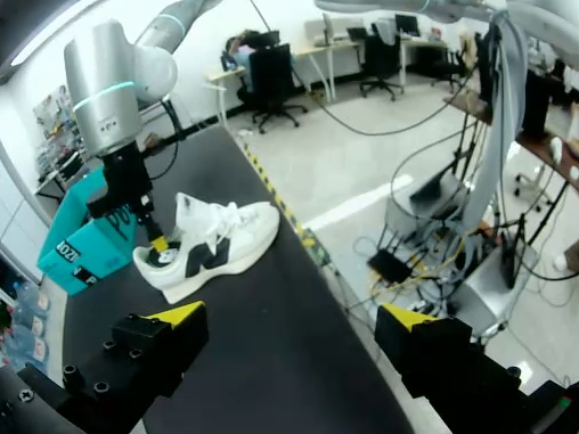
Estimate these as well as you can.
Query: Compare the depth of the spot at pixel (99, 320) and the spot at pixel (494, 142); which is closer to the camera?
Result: The spot at pixel (99, 320)
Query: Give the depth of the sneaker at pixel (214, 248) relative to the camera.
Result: 41 centimetres
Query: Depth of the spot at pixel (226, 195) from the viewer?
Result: 62 centimetres
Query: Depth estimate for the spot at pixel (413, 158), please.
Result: 181 centimetres
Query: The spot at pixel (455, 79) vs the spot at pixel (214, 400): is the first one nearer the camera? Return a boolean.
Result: False
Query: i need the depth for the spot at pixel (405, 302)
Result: 91 centimetres
